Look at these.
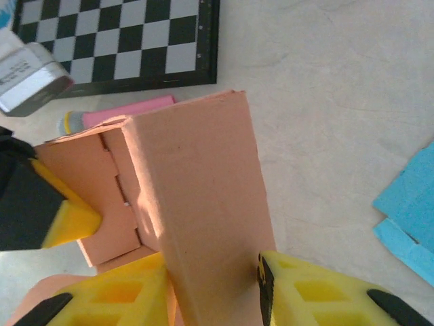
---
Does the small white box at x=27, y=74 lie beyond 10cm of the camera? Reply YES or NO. YES
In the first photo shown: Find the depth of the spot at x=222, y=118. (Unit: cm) 8.4cm
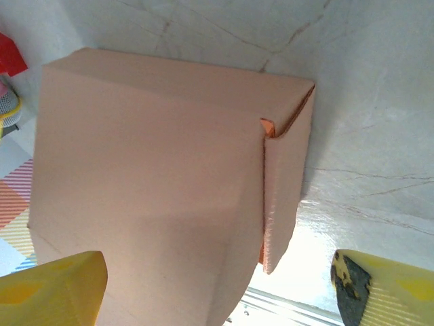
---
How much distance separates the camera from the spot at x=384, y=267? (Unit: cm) 7.4cm
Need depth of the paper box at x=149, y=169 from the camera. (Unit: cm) 11.7cm
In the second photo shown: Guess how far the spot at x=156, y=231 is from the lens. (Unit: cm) 12.3cm
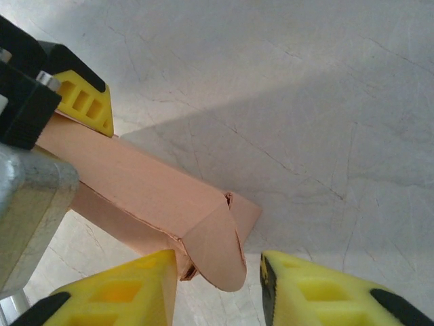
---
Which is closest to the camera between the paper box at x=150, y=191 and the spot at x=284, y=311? The spot at x=284, y=311
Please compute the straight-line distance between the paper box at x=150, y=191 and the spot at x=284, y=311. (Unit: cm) 6.1cm
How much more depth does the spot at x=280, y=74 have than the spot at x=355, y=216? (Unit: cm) 3.6cm
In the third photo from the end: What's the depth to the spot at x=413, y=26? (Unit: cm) 31.1cm
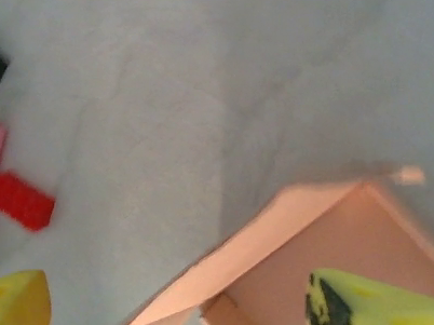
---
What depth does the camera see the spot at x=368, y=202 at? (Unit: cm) 29.8cm
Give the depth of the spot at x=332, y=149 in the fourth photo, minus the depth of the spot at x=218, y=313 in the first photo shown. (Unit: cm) 21.8cm
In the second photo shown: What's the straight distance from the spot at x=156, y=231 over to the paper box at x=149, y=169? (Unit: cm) 2.9cm
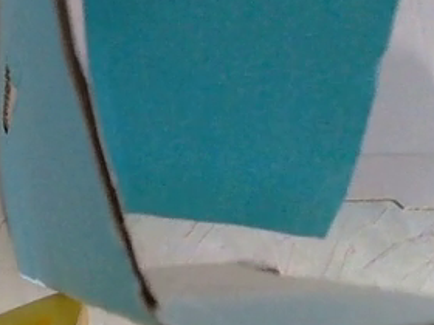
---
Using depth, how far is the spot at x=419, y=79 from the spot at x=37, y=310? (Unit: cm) 19.2cm
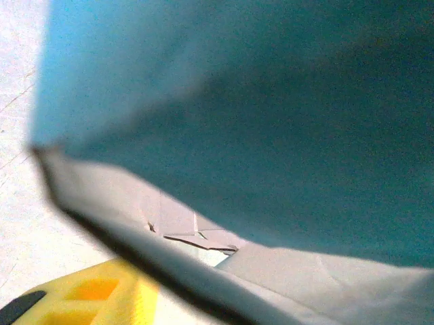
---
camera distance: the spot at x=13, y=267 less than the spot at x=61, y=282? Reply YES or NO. NO
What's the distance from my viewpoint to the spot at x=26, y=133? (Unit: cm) 15.2cm
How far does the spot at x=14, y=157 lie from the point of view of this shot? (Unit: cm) 14.7cm
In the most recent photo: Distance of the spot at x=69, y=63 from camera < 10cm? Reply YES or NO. NO
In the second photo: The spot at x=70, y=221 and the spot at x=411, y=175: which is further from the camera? The spot at x=70, y=221
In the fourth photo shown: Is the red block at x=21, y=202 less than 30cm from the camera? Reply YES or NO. NO
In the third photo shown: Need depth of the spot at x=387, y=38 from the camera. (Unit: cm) 20.4cm
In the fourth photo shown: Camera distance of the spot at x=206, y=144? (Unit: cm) 33.1cm
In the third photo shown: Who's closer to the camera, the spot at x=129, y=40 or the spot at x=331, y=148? The spot at x=331, y=148
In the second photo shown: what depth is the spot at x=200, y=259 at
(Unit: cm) 11.3cm
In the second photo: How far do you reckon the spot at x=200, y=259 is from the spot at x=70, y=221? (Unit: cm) 9.6cm
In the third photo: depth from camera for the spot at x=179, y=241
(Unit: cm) 8.9cm
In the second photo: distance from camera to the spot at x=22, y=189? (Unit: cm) 63.9cm
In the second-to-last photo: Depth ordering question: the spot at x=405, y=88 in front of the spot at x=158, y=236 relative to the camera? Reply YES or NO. NO
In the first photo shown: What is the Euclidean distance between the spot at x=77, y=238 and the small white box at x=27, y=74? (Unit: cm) 10.9cm
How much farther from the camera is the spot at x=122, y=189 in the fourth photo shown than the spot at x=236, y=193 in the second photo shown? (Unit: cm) 26.7cm
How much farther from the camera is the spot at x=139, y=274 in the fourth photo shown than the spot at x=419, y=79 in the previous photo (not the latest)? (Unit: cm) 13.1cm
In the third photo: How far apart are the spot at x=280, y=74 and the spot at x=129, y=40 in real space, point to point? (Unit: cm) 16.4cm
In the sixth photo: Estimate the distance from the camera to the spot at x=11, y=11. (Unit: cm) 17.2cm
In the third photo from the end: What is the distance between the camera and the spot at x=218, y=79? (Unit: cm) 32.1cm
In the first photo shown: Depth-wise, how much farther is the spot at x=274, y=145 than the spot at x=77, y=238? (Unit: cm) 14.8cm
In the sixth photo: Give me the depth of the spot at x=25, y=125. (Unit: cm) 15.3cm
